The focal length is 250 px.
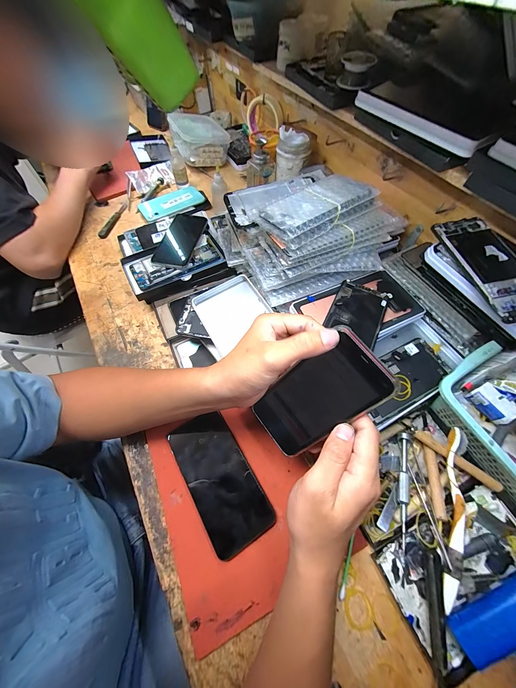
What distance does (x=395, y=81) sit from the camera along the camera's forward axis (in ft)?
1.191

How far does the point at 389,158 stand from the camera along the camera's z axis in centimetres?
40.8

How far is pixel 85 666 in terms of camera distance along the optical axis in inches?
8.22

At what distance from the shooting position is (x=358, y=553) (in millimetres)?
293

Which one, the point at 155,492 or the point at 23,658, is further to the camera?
the point at 155,492

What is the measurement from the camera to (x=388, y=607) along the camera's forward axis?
0.889 feet

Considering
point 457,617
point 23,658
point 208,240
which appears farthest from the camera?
point 208,240

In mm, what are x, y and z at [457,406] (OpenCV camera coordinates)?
(236, 72, 300)

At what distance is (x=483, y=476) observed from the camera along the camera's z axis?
0.305 meters

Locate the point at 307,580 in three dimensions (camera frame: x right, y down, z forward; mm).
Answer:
(39, 190, 209)

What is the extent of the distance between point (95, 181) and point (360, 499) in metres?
0.817

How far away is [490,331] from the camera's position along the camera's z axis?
33.5 centimetres

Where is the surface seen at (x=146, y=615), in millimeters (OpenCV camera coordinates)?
(-154, 369, 352)

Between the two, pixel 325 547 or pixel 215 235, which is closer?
pixel 325 547

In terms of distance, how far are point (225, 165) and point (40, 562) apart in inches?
32.70

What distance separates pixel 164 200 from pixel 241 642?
739mm

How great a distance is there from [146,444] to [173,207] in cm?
51.0

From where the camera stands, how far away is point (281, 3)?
17.40 inches

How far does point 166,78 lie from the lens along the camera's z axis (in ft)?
0.854

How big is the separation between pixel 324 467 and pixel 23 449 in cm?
30.8

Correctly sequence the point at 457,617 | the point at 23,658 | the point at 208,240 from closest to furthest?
the point at 23,658 < the point at 457,617 < the point at 208,240

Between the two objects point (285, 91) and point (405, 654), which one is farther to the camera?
point (285, 91)

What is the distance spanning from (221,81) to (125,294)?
71.5cm
